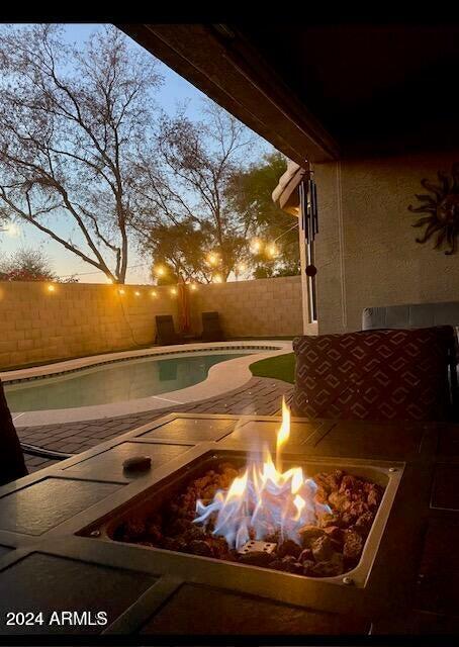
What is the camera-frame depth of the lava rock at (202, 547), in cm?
74.4
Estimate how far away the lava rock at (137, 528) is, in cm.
80.7
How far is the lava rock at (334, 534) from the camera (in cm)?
82.5
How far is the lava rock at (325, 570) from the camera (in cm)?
66.7
